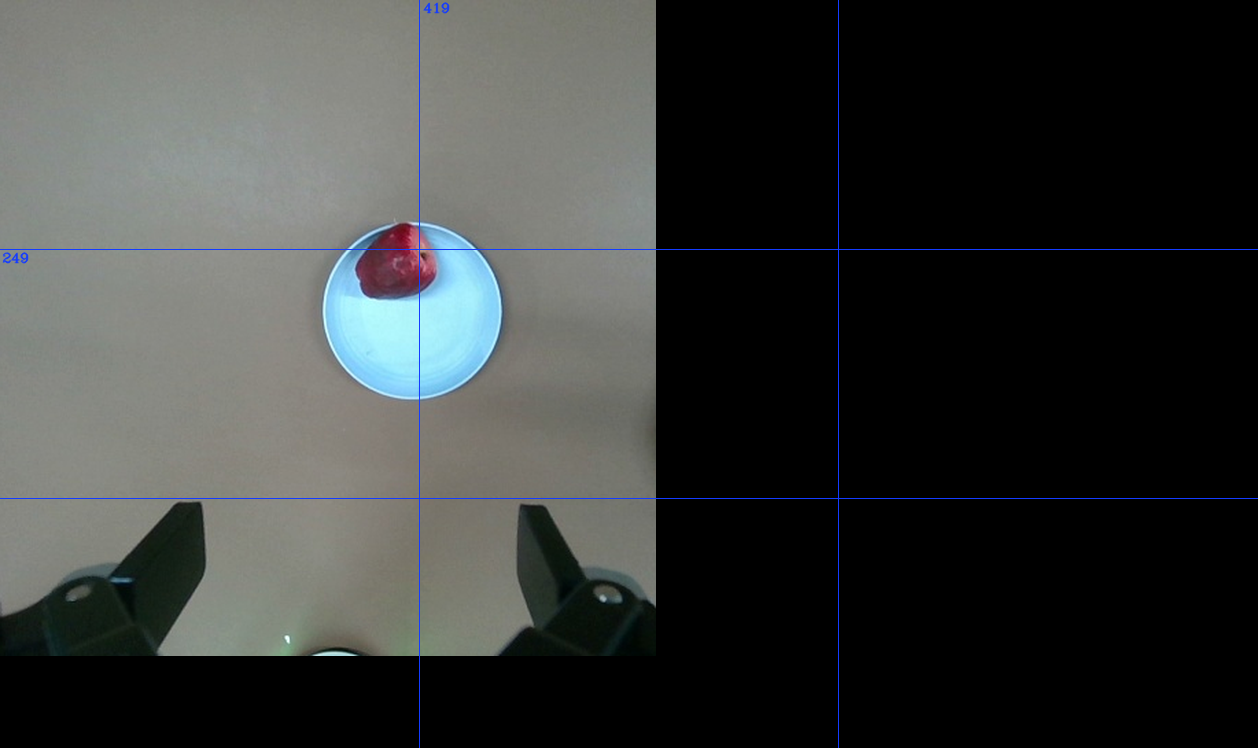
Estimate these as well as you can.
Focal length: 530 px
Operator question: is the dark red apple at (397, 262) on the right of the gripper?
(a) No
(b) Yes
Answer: (b)
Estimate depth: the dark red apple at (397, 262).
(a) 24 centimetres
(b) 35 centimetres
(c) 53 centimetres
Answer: (c)
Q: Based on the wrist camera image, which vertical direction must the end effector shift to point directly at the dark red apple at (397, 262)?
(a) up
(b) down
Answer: (a)
